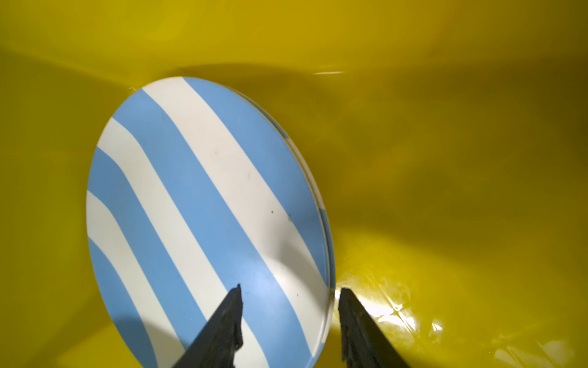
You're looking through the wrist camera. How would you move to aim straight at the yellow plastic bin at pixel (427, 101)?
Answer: right by 7.7 cm / up by 7.3 cm
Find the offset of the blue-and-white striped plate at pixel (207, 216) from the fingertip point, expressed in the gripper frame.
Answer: left by 5.0 cm / up by 0.9 cm / forward by 4.7 cm
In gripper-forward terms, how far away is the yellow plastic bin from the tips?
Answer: 5.5 cm
